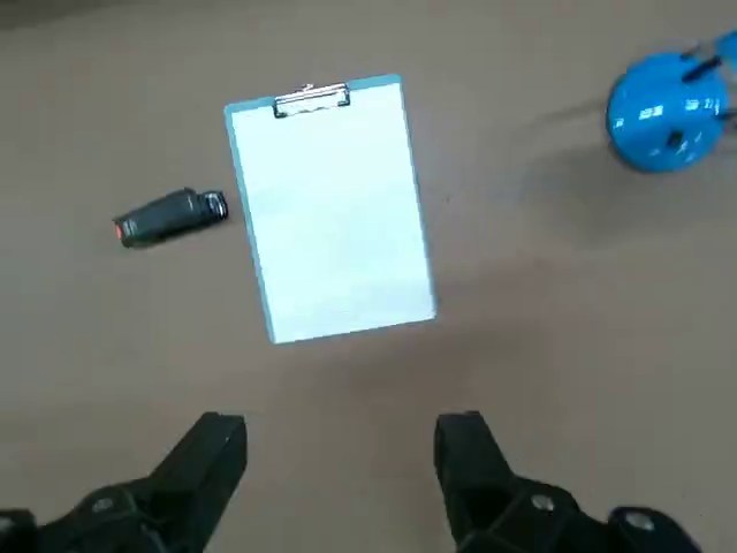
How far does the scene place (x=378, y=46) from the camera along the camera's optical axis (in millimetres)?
538

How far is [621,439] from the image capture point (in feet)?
1.951

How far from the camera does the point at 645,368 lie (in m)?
0.581

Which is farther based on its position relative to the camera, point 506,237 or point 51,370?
point 51,370

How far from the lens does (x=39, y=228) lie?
578mm

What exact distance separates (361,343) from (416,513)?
0.832 ft

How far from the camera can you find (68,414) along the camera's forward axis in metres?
0.610

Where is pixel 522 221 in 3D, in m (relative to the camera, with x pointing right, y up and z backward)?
(0.189, 0.075, -0.561)

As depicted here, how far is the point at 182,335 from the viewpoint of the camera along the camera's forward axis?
591 mm

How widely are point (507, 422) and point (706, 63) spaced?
47.4 centimetres

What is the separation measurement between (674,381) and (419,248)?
1.250ft

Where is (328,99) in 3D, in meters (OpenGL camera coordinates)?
(-0.053, 0.223, -0.545)

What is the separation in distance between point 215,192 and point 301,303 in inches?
6.92

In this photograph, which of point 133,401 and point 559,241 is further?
point 133,401

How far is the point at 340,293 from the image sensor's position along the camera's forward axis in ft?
1.893

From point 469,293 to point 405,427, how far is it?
20.1cm

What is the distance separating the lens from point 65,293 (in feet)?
1.929

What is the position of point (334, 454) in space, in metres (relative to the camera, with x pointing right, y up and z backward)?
(-0.051, -0.237, -0.607)

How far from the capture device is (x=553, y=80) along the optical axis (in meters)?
0.538

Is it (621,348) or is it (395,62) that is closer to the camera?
(395,62)

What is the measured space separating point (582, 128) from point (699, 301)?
270 millimetres
